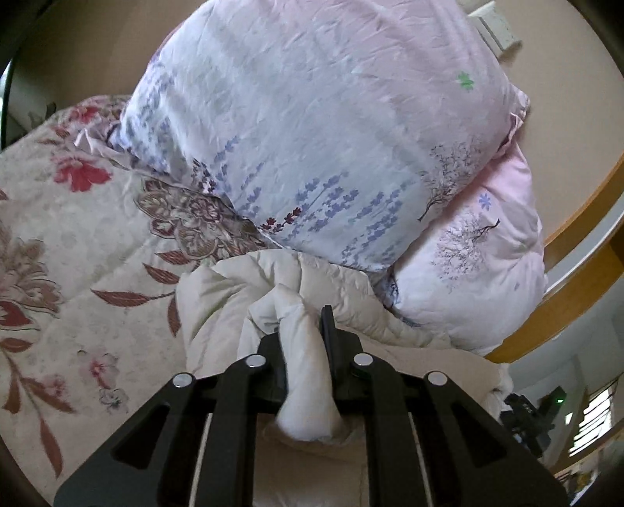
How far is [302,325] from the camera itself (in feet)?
0.316

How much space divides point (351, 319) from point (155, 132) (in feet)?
0.864

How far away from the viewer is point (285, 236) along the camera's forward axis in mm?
241

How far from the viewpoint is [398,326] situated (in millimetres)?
304

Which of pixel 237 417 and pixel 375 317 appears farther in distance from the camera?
pixel 375 317

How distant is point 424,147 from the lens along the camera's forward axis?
202mm

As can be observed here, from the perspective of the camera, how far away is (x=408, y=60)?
0.151 m

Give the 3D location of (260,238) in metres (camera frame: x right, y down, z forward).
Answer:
(-0.053, -0.016, 0.250)

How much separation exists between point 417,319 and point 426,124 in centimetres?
27.4

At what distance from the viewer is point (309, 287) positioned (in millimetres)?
205

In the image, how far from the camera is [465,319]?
1.115 feet

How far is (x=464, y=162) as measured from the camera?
219 mm

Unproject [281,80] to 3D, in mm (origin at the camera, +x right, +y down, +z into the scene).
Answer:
(-24, -141, 159)

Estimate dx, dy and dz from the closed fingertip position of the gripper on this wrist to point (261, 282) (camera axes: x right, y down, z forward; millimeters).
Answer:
(-37, -12, 51)

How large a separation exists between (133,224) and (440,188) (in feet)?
0.997

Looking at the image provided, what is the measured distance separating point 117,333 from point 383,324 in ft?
0.882

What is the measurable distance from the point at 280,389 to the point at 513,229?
0.399 metres

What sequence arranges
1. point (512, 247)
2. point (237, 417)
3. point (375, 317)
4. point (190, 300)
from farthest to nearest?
1. point (512, 247)
2. point (375, 317)
3. point (190, 300)
4. point (237, 417)

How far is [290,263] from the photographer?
205mm

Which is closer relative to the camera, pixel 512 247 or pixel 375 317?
pixel 375 317

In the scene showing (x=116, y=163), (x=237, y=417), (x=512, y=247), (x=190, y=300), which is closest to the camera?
(x=237, y=417)

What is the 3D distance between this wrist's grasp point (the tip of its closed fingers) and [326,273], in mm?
96

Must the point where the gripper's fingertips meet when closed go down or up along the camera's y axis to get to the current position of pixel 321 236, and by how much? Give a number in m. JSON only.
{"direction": "up", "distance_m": 0.051}

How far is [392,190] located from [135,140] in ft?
0.868

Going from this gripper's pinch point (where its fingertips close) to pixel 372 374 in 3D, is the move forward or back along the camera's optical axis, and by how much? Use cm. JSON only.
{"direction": "back", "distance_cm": 6.0}

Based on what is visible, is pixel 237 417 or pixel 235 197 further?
pixel 235 197

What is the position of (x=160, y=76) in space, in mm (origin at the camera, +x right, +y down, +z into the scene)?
(-134, -158, 139)
